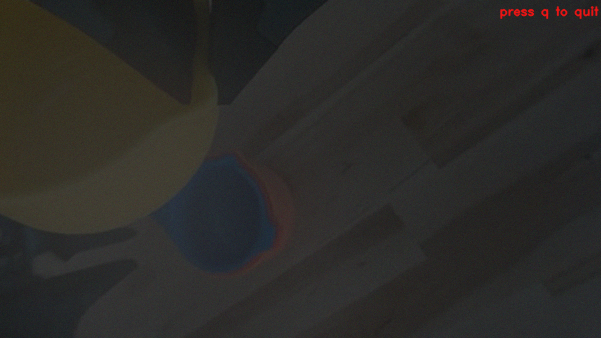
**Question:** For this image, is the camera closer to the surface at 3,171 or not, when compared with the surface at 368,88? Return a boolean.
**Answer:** True

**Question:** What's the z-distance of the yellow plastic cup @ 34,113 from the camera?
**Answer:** 127 millimetres

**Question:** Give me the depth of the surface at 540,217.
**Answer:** 298 millimetres

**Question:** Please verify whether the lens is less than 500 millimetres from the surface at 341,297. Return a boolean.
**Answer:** True

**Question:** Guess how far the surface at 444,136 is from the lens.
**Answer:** 318 millimetres

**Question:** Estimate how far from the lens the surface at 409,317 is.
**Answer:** 323 millimetres

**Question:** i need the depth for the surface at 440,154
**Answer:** 319 millimetres

